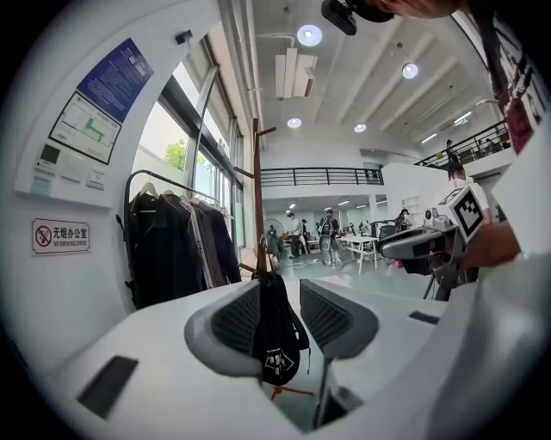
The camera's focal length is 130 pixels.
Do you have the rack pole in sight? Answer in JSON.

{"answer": true}

